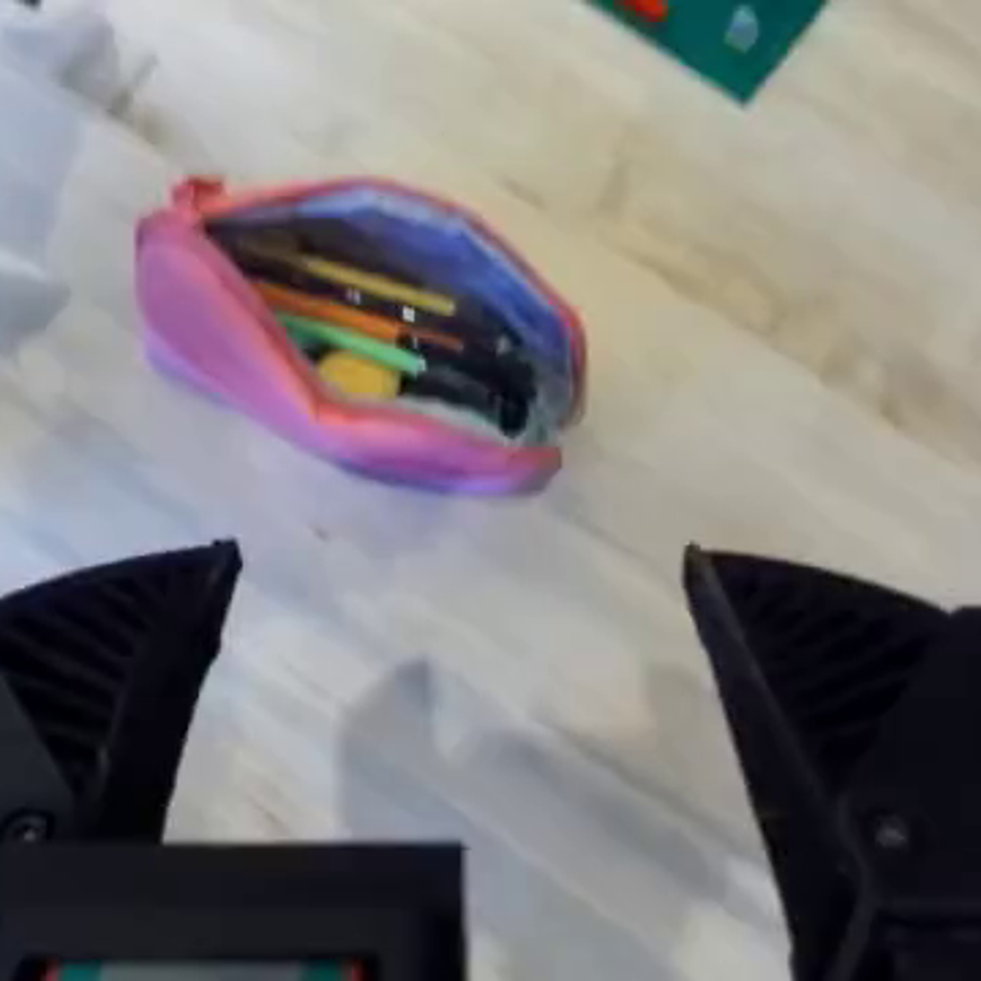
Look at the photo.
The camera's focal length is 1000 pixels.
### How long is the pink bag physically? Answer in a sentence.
It comes to about 0.215 m.

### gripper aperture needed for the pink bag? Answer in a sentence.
It's about 0.119 m across.

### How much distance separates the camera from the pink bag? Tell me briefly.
0.426 m, roughly.

